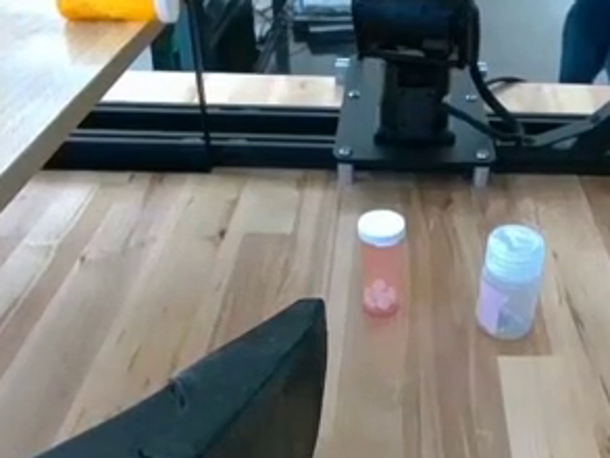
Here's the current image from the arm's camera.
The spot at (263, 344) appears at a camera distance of 8.8 centimeters.
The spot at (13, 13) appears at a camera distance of 42.3 centimeters.
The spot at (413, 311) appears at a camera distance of 40.5 centimeters.
